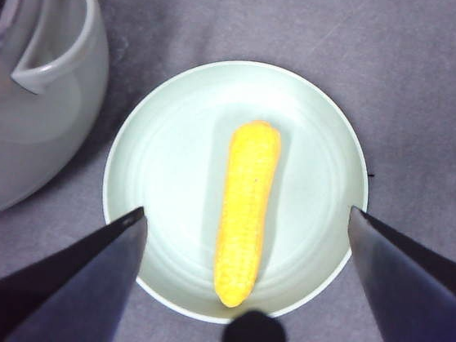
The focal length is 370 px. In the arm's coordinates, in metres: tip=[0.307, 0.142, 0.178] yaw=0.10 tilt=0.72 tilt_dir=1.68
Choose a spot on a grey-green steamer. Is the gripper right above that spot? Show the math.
Grey-green steamer: at (38, 89)
Where the gripper would land: (248, 245)
Error right in the picture ≈ -0.124 m
Error up in the picture ≈ 0.084 m
Picture right, in the arm's axes = (cos(yaw), sin(yaw)) = (cos(0.10), sin(0.10)) = (0.995, 0.100)
Picture up, in the arm's axes = (-sin(yaw), cos(yaw)) = (-0.100, 0.995)
Move = error right * picture right + error up * picture up = -0.124 * (0.995, 0.100) + 0.084 * (-0.100, 0.995) = (-0.132, 0.071) m
Target = tip + move = (0.307, 0.142) + (-0.132, 0.071) = (0.175, 0.213) m
Distance to move = sqrt((-0.132)^2 + 0.071^2) = 0.150 m
Lined up (within 0.02 m)? 0.150 >= 0.02, so no
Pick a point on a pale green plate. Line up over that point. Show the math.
Pale green plate: at (160, 146)
Where the gripper would land: (248, 245)
Error right in the picture ≈ -0.074 m
Error up in the picture ≈ 0.083 m
Picture right, in the arm's axes = (cos(yaw), sin(yaw)) = (cos(0.10), sin(0.10)) = (0.995, 0.100)
Picture up, in the arm's axes = (-sin(yaw), cos(yaw)) = (-0.100, 0.995)
Move = error right * picture right + error up * picture up = -0.074 * (0.995, 0.100) + 0.083 * (-0.100, 0.995) = (-0.082, 0.075) m
Target = tip + move = (0.307, 0.142) + (-0.082, 0.075) = (0.225, 0.217) m
Distance to move = sqrt((-0.082)^2 + 0.075^2) = 0.111 m
Lined up before moving (within 0.02 m)? 0.111 >= 0.02, so no
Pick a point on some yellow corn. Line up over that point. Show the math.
Yellow corn: at (247, 207)
Where the gripper would land: (248, 245)
Error right in the picture ≈ 0.000 m
Error up in the picture ≈ 0.026 m
Picture right, in the arm's axes = (cos(yaw), sin(yaw)) = (cos(0.10), sin(0.10)) = (0.995, 0.100)
Picture up, in the arm's axes = (-sin(yaw), cos(yaw)) = (-0.100, 0.995)
Move = error right * picture right + error up * picture up = 0.000 * (0.995, 0.100) + 0.026 * (-0.100, 0.995) = (-0.003, 0.026) m
Target = tip + move = (0.307, 0.142) + (-0.003, 0.026) = (0.304, 0.168) m
Distance to move = sqrt((-0.003)^2 + 0.026^2) = 0.026 m
Lined up before moving (within 0.02 m)? 0.026 >= 0.02, so no
